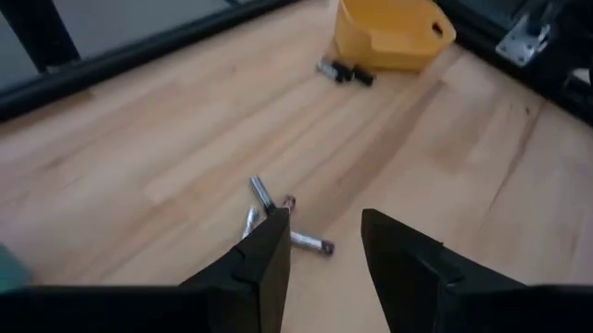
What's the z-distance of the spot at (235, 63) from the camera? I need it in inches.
It's 14.6in away.

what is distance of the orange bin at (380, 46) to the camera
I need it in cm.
38.3cm or so.

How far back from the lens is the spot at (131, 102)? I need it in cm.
The spot at (131, 102) sits about 30.8cm away.

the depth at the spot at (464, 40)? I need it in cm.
Its depth is about 49.4cm.

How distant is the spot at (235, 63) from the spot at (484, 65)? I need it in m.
Around 0.395m.

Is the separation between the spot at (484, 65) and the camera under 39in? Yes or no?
Yes.

